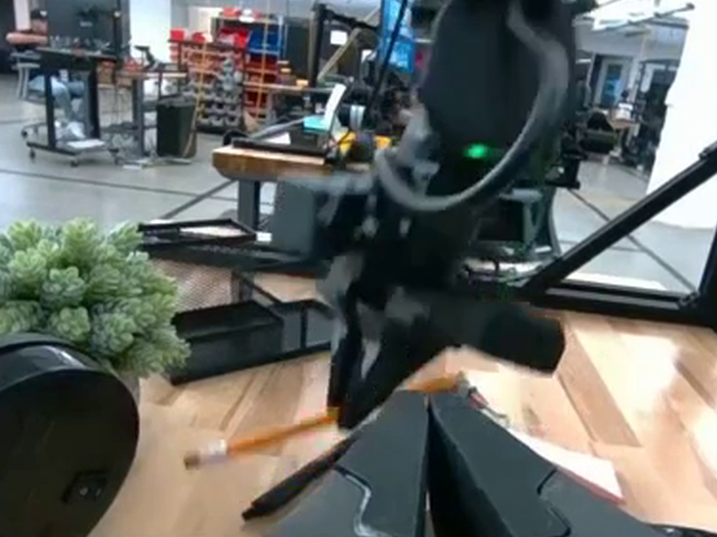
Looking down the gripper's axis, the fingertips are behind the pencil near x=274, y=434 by 0.270 meters.
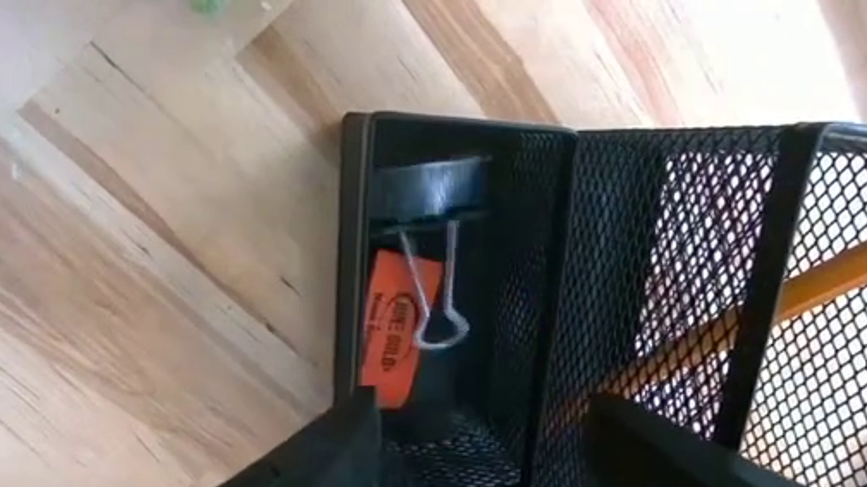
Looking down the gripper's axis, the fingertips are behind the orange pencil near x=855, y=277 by 0.009 meters.
